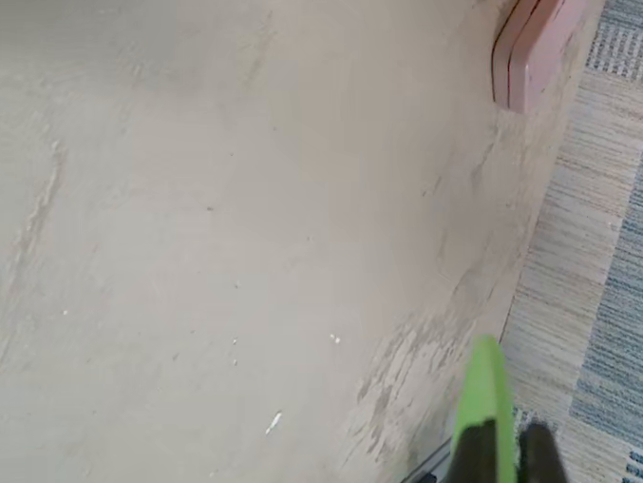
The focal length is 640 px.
How far does the camera sit from the point at (x=111, y=454)? A rough figure will do. Tell me briefly. -> That's 261 millimetres.
Of the point at (x=391, y=13) and the point at (x=31, y=225), which sits deeper in the scene? Tell me briefly. -> My answer is the point at (x=391, y=13).
Distance of the point at (x=330, y=171) from the lens? A rough figure will do. Tell me briefly. -> It's 310 millimetres away.
From the viewpoint of this shot, is the point at (x=514, y=81) under 700 millimetres away? Return a boolean. -> true
